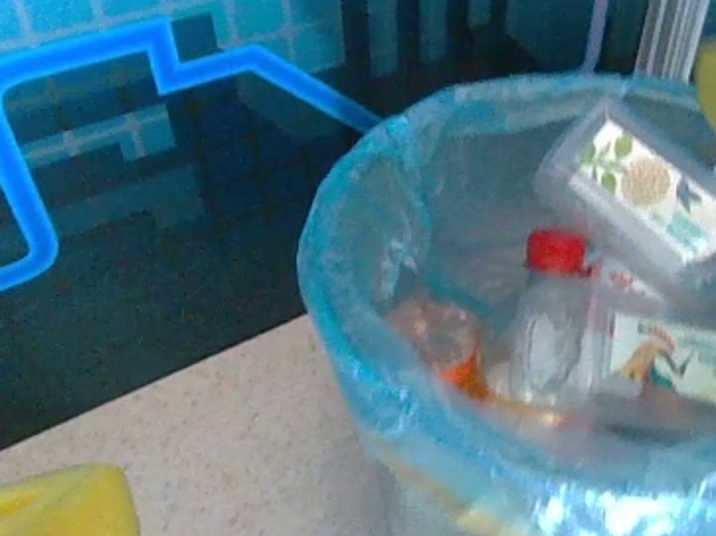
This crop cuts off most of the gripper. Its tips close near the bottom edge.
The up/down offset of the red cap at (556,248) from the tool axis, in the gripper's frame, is 11.3 centimeters down.
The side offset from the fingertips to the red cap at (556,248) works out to 3.9 centimeters to the right.
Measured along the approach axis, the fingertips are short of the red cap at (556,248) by 27.5 centimeters.
